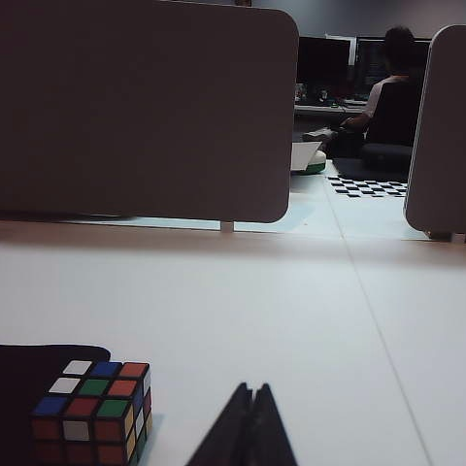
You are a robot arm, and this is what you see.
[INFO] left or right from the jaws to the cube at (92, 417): left
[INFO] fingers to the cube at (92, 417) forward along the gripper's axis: 10.6 cm
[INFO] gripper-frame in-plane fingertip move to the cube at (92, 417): left by 11.8 cm / down by 15.5 cm
